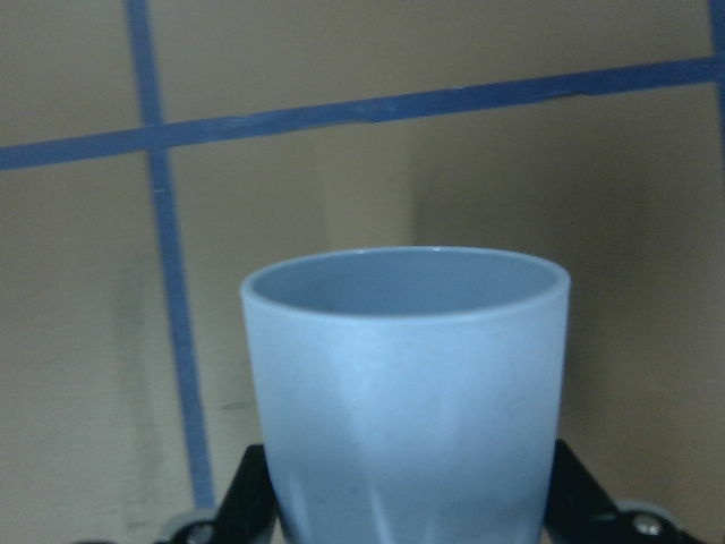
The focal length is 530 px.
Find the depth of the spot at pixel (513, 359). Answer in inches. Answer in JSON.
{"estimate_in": 5.3}

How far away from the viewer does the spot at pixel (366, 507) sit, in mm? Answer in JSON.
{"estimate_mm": 134}

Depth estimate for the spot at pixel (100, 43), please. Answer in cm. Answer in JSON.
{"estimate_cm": 22.2}

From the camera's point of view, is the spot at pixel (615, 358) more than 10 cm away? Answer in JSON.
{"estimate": true}

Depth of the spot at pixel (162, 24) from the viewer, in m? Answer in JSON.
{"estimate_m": 0.220}

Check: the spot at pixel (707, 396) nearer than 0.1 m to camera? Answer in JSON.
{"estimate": false}

